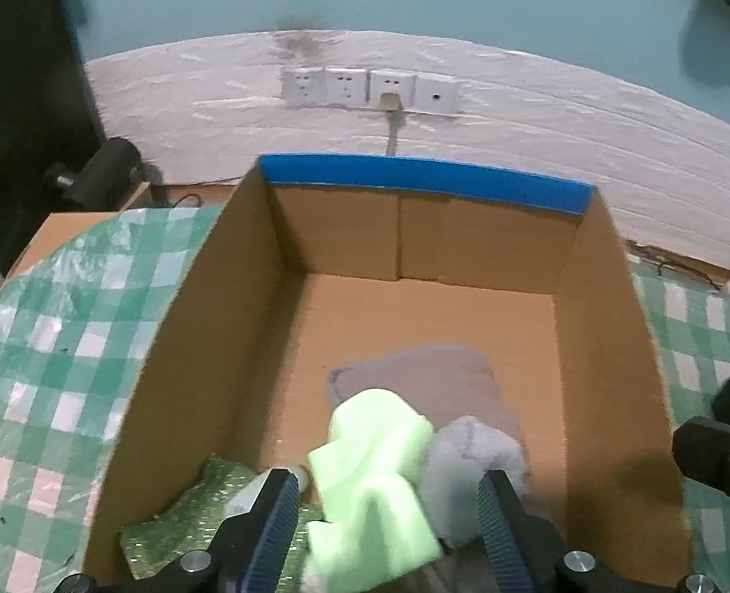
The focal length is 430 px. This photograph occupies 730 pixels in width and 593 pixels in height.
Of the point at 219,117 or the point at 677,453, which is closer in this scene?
the point at 677,453

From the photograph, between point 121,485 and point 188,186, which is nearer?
point 121,485

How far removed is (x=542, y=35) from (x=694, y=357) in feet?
1.959

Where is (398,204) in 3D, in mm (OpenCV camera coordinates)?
(22, -62, 282)

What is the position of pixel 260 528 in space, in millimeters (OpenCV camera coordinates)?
(-23, 49, 80)

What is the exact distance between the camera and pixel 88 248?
354 mm

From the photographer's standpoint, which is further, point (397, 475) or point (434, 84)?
point (434, 84)

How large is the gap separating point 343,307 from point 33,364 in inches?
11.12

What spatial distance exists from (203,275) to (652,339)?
22.3cm

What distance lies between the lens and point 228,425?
247mm

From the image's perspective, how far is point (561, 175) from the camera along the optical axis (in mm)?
809

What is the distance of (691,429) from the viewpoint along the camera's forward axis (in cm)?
9.0

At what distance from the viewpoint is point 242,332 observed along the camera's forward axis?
0.883 ft

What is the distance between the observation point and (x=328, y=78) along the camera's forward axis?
0.751 metres

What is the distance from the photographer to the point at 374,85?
75.0cm

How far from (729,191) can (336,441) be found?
1.010 meters

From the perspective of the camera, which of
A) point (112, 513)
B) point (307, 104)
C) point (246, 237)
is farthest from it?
point (307, 104)

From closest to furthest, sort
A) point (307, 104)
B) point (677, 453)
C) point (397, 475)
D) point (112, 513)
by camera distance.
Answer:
point (677, 453)
point (112, 513)
point (397, 475)
point (307, 104)

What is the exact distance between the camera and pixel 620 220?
0.851 meters

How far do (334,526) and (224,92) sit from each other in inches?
34.10

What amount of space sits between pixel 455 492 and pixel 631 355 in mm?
110

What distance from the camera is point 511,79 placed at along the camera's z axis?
68.4 centimetres

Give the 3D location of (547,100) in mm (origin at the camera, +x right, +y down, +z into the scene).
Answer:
(331, -381, 698)
